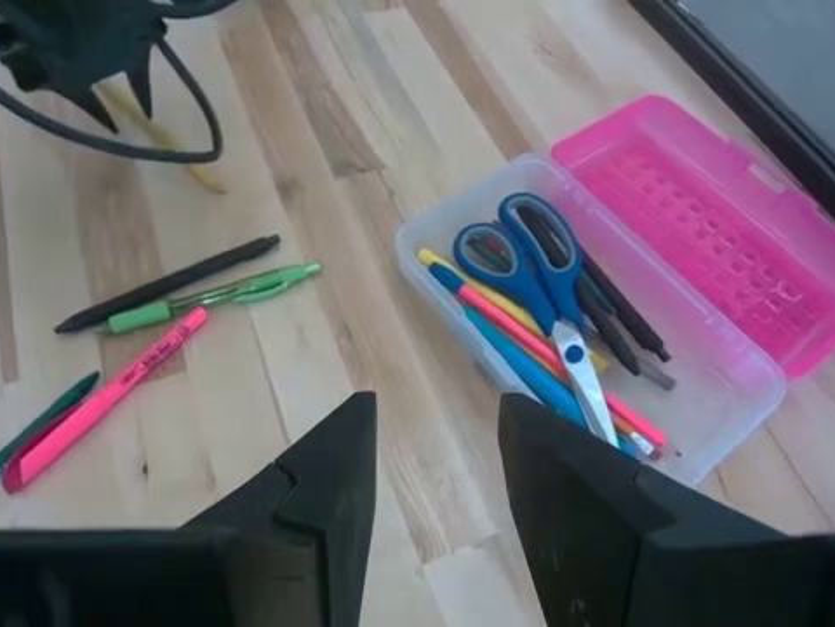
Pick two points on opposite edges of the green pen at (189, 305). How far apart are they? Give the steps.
Real size ≈ 13.7 cm
Edge pixels: (102, 329), (321, 270)
Size in pixels = √((321 − 102)² + (329 − 270)²) = 227 px
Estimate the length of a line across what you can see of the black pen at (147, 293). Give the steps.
Real size ≈ 14.5 cm
Edge pixels: (55, 332), (278, 238)
Size in pixels = √((278 − 55)² + (332 − 238)²) = 242 px
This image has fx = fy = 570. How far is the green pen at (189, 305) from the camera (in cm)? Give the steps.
Depth = focal length × real size ÷ size in pixels = 570 × 13.7 ÷ 227 = 34.4 cm
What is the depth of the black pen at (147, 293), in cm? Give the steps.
Depth = focal length × real size ÷ size in pixels = 570 × 14.5 ÷ 242 = 34.2 cm
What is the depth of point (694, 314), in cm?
34.1
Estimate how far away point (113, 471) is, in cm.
30.0
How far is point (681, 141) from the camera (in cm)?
43.9
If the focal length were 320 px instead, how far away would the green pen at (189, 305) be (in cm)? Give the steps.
Depth = focal length × real size ÷ size in pixels = 320 × 13.7 ÷ 227 = 19.3 cm
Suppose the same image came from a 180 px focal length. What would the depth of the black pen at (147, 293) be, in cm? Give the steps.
Depth = focal length × real size ÷ size in pixels = 180 × 14.5 ÷ 242 = 10.8 cm
